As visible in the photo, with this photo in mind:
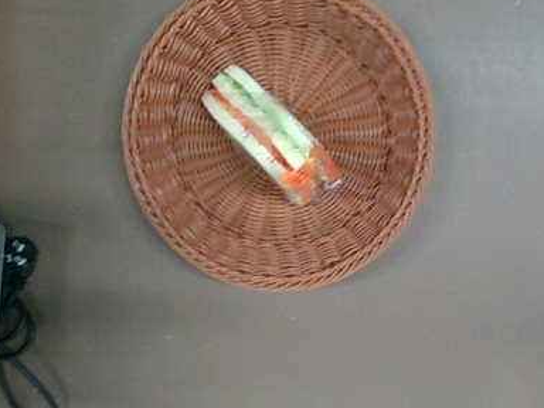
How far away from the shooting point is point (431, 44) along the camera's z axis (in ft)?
1.827

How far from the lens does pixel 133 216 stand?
1.963ft

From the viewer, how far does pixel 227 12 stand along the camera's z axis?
1.727 ft

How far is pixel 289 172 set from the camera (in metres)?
0.455

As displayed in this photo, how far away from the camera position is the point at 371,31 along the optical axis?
51.2 centimetres

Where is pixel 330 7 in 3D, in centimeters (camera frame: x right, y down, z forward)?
(5.4, -17.7, 51.3)

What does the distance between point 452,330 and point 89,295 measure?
40.6 cm

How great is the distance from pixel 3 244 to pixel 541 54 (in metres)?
0.554

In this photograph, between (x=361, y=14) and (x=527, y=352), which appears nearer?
(x=361, y=14)

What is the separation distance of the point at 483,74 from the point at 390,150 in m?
0.124

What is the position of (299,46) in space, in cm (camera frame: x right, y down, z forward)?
(2.8, -15.3, 55.1)

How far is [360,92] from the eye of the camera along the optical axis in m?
0.553

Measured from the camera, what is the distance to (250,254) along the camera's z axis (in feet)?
1.859

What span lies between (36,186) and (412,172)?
0.389m

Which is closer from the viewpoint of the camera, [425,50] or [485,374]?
[425,50]

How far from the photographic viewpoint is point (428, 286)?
59.2 centimetres

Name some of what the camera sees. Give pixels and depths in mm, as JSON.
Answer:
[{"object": "sandwich", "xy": [272, 136], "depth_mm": 470}, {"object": "round reddish-brown wicker basket", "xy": [199, 207], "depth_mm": 578}]
